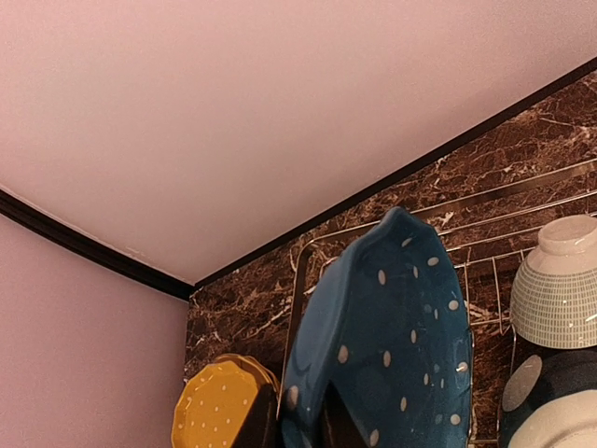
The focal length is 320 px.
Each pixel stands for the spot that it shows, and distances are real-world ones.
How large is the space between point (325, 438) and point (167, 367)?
62.5 cm

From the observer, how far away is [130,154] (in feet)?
1.308

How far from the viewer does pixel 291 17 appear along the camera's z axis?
277mm

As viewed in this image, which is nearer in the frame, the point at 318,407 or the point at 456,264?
the point at 318,407

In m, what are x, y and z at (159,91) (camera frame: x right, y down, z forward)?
(-0.153, -0.155, 0.331)

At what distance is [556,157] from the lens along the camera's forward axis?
27.2cm

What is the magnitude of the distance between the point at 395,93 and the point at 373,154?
97 mm

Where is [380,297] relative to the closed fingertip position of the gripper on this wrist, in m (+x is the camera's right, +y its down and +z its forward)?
(0.038, -0.021, 0.048)

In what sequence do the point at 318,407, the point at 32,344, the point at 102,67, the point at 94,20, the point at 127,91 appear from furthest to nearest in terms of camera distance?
the point at 32,344 > the point at 127,91 > the point at 102,67 > the point at 94,20 > the point at 318,407

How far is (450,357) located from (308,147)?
1.025 feet

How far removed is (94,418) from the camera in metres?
0.407

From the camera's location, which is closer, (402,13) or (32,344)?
(402,13)

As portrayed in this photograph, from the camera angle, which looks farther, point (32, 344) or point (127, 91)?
point (32, 344)

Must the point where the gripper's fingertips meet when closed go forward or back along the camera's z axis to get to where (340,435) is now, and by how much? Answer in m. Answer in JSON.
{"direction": "back", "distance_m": 0.032}

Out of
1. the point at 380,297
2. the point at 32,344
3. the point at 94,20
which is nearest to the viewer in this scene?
the point at 380,297

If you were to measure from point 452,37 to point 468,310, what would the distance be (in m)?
0.298

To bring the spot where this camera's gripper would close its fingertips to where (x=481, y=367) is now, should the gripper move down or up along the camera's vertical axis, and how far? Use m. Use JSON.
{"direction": "down", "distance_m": 0.081}

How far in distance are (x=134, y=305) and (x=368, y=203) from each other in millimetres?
492

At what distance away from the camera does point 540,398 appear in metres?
0.128

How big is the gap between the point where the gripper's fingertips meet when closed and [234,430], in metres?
0.344

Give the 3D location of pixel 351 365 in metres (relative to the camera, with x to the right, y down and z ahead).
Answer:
(0.024, 0.056, 0.119)

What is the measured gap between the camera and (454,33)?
0.284m

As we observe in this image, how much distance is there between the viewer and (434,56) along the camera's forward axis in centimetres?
31.0

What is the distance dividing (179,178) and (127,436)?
463mm

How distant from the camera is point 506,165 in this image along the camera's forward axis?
0.317 meters

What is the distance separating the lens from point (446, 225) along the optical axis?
34.2 cm

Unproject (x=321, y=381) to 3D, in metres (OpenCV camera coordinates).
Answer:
(0.008, 0.039, 0.073)
